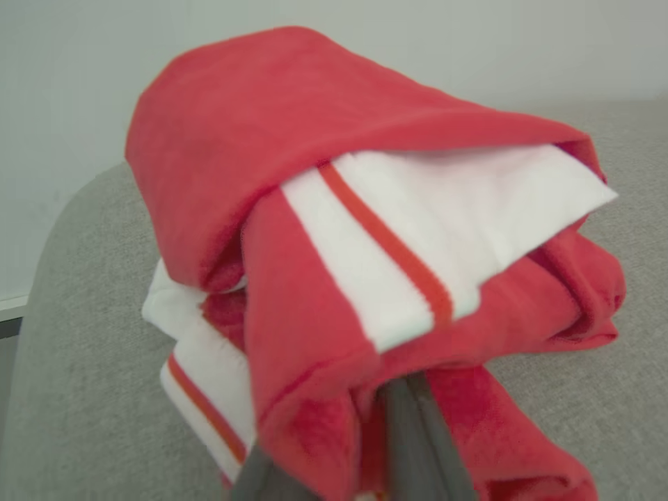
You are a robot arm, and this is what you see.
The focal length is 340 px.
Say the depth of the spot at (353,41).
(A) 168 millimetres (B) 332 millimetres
B
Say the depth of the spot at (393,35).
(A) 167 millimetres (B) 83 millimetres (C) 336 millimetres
C
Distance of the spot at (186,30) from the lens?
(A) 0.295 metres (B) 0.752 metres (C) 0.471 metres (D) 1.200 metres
A
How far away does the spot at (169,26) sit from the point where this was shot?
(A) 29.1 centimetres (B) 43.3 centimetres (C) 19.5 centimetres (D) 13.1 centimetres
A
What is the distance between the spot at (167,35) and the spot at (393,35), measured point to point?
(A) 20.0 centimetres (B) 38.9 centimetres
A
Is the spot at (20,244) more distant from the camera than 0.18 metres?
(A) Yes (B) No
A
